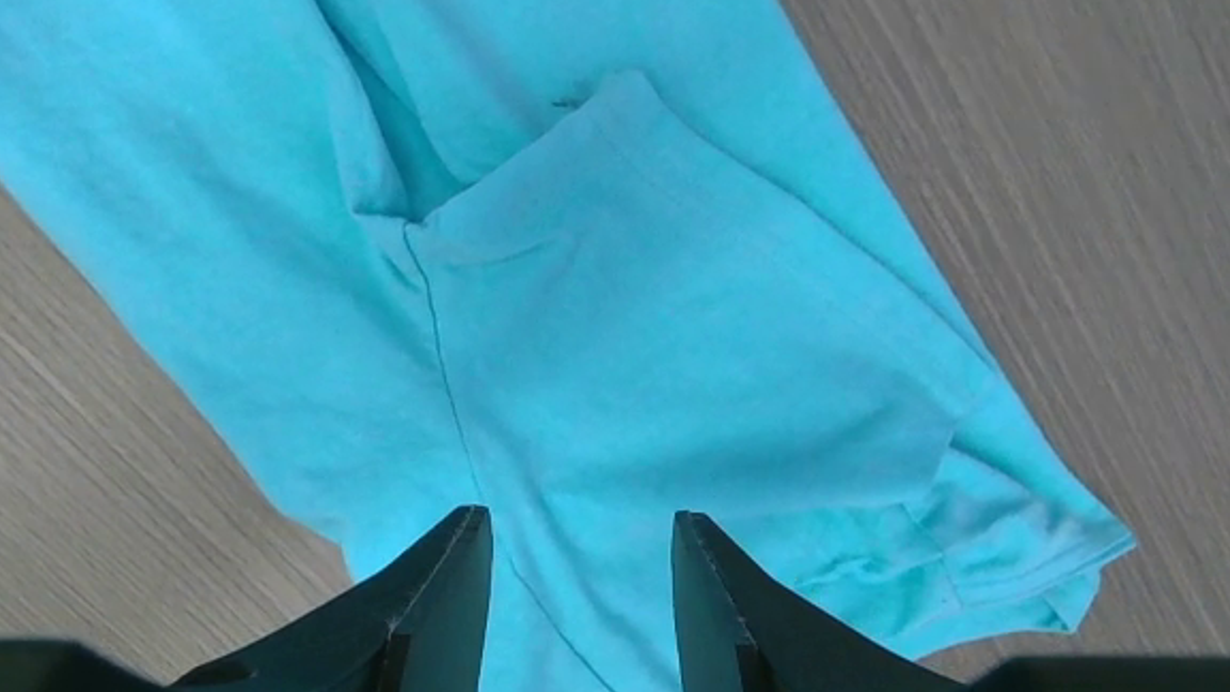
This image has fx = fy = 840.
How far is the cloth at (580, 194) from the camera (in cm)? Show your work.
Real size ≈ 20.6 cm
Edge pixels: (251, 472), (785, 22)
Size in pixels = √((785 − 251)² + (472 − 22)²) = 698 px
Depth = focal length × real size / size in pixels = 840 × 20.6 / 698 = 24.8 cm
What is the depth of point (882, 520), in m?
0.299
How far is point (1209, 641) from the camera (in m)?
0.346
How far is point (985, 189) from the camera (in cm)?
27.7
